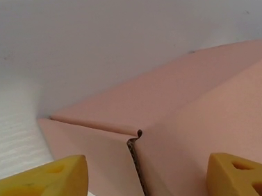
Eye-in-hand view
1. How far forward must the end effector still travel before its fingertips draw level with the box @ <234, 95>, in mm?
About 36 mm.
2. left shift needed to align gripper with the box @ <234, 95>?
Nope.
